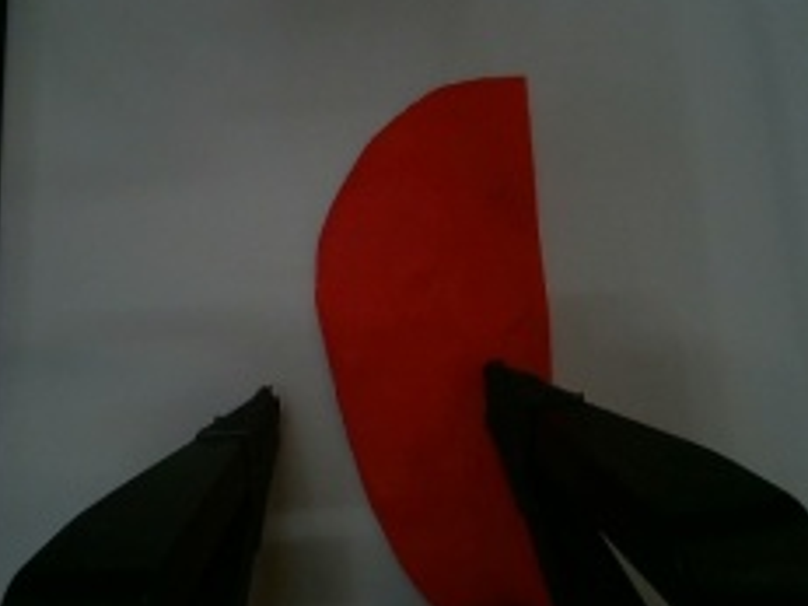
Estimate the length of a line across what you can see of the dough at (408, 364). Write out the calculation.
Physical size ≈ 5.9 cm
Endpoints: (333, 372), (549, 352)
Size in the image = sqrt((549 - 333)^2 + (372 - 352)^2) = 217 px
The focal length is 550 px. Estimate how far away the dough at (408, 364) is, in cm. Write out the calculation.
Distance = focal length * physical size / size in the image = 550 * 5.9 / 217 = 15.0 cm
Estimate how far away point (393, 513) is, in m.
0.14
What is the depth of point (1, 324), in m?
0.15
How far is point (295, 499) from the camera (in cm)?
14.9
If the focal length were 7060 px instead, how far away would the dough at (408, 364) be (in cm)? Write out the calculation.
Distance = focal length * physical size / size in the image = 7060 * 5.9 / 217 = 192.0 cm
